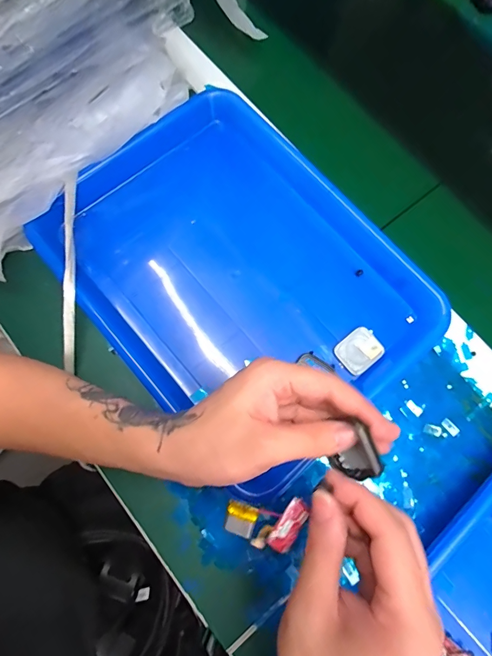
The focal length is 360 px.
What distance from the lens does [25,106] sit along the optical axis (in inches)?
10.22

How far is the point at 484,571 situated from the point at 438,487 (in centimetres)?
6.6

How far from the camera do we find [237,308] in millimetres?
343

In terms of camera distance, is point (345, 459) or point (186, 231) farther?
point (186, 231)

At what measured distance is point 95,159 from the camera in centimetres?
34.0

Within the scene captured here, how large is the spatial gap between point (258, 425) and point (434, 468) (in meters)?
0.198

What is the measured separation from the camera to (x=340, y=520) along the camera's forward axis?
20.1cm

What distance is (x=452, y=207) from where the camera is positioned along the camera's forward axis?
957 millimetres

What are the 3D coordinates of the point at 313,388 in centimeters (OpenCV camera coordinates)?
(4.1, 3.7, 22.0)

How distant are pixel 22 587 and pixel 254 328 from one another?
0.272 meters

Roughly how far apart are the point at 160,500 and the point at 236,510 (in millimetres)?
103

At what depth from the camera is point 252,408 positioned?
0.216 m

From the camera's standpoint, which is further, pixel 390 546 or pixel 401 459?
pixel 401 459

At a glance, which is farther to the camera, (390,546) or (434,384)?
(434,384)

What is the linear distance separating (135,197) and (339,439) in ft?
1.001

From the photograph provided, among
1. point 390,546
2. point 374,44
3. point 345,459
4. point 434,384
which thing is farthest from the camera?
point 374,44

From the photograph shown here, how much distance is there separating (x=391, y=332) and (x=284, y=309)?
0.338ft

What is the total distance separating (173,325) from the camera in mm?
333

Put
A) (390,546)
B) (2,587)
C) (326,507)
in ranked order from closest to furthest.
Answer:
(390,546) → (326,507) → (2,587)

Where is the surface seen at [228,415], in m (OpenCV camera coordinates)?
(-0.010, 0.052, 0.214)

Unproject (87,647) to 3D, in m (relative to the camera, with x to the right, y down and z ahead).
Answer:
(-0.130, 0.263, 0.298)

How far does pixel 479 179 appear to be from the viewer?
0.896 meters

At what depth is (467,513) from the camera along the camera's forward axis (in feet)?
0.914
